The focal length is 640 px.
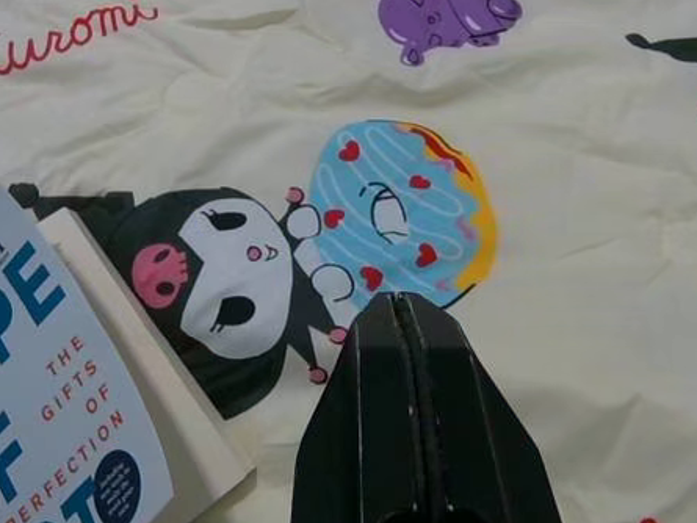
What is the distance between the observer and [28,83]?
0.432 m

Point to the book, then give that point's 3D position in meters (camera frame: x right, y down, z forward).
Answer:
(14,425), at (-0.169, 0.083, 0.334)

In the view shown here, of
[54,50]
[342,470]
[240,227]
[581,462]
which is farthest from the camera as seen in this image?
[54,50]

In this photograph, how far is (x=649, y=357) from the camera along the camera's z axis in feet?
1.087

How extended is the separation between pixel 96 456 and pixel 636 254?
0.305 m

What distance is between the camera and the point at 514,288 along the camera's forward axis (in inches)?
14.13

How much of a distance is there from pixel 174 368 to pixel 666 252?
283 mm

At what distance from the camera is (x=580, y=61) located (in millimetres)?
449

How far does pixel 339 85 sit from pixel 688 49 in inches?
9.91

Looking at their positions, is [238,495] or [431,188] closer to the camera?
[238,495]

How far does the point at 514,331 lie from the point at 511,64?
20.2cm

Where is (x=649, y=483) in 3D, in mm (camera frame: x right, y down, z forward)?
(140, 103, 309)

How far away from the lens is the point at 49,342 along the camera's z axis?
330 millimetres

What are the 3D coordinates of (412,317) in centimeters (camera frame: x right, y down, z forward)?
(0.9, 0.8, 9.7)

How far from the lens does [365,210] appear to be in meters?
0.386

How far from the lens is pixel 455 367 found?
85mm

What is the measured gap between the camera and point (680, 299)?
354 mm

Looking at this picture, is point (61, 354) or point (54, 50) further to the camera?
point (54, 50)
